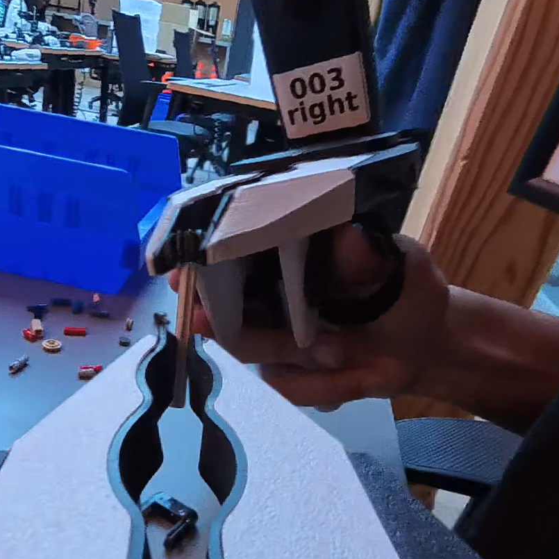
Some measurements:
Find the depth of pixel (422, 124).
116.0 centimeters
Find the depth of pixel (276, 132).
353.9 centimeters
Find the depth of pixel (502, 163).
80.8 centimeters
